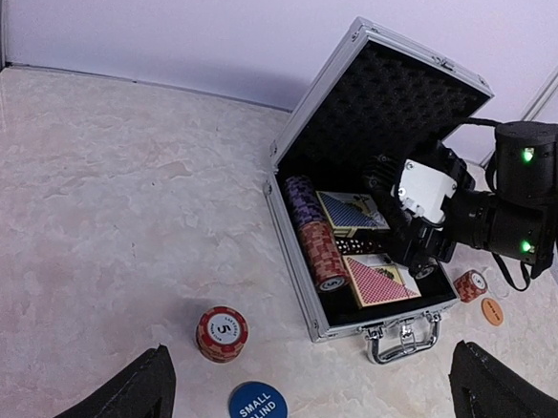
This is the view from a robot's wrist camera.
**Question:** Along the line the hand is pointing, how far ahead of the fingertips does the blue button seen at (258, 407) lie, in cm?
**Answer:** Approx. 8.0 cm.

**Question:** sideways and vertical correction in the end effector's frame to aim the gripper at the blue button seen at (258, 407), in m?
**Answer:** The gripper should go 0.040 m left and 0.170 m down.

